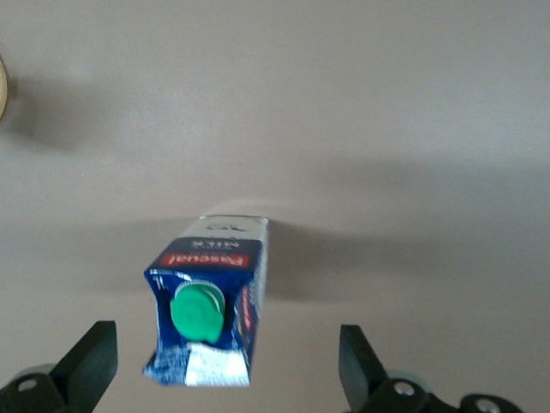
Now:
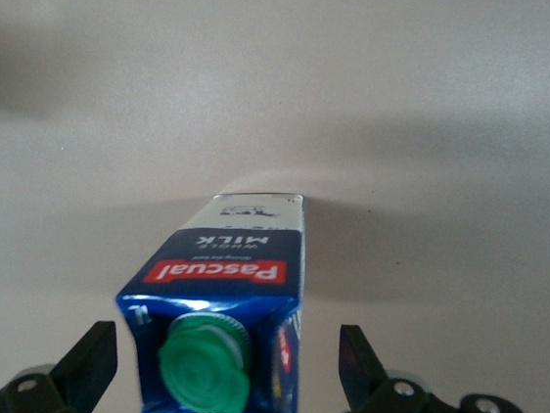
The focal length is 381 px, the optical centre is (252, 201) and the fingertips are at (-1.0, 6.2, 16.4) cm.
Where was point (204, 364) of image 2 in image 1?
[197, 309]
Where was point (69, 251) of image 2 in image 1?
[81, 257]
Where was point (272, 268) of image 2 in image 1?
[240, 259]
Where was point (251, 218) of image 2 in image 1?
[228, 232]
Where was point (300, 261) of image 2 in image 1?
[260, 260]
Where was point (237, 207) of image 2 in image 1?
[218, 225]
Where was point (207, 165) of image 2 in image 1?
[196, 193]
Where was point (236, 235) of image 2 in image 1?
[217, 241]
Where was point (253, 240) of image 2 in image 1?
[229, 244]
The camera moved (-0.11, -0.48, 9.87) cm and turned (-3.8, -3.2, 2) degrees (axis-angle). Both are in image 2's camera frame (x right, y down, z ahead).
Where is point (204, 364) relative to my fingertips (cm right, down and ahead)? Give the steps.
In image 1: (197, 309)
Lens distortion: small
With the camera's turn undone = (197, 309) rotated by (3.8, 3.2, -2) degrees = (223, 283)
Parallax in y = 283 - 364 = -81 px
Pixels from centre = 283 - 201 = 82 px
Depth = (focal length · move down - pixels from centre · move ahead) / parallax = (381 · (-0.48) - 82 · 9.87) / (-81) = (-182.88 - 809.34) / (-81) = -992.22 / (-81) = 12.2 cm
Right of the camera = (x - centre x) · depth / focal length = (204 - 252) · 12.2 / 381 = -1.5 cm
Down from the camera = (y - centre y) · depth / focal length = (364 - 201) · 12.2 / 381 = 5.2 cm
Offset = (right, down, depth) - fingertips = (-1.5, 5.2, 12.2) - (-1.0, 6.2, 16.4) = (-0.5, -1.0, -4.2) cm
Between the fingers? maybe
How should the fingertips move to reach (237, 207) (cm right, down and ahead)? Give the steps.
In image 1: (218, 225)
Lens distortion: small
With the camera's turn undone = (218, 225) rotated by (3.8, 3.2, -2) degrees = (240, 200)
Parallax in y = 200 - 207 = -7 px, too small to triangulate
Estimated depth ≈ 26.8 cm
Right of the camera = (x - centre x) · depth / focal length = (237 - 252) · 26.8 / 381 = -1.1 cm
Down from the camera = (y - centre y) · depth / focal length = (207 - 201) · 26.8 / 381 = 0.4 cm
Offset = (right, down, depth) - fingertips = (-1.1, 0.4, 26.8) - (-1.0, 6.2, 16.4) = (-0.1, -5.8, 10.4) cm
Between the fingers? no
